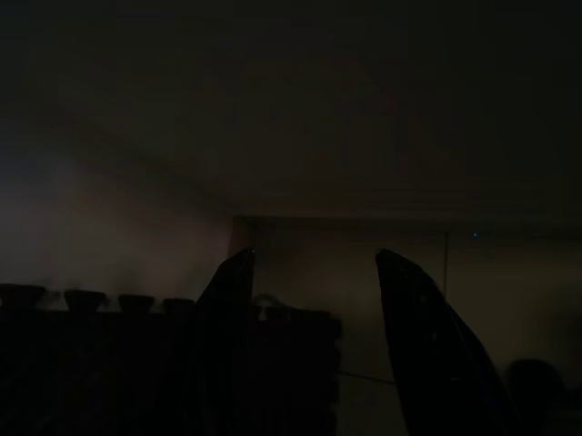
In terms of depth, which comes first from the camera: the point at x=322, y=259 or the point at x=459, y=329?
point at x=459, y=329
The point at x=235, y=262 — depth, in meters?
0.103
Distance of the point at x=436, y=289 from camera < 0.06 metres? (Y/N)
N
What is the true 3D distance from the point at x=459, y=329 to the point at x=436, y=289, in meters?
0.013
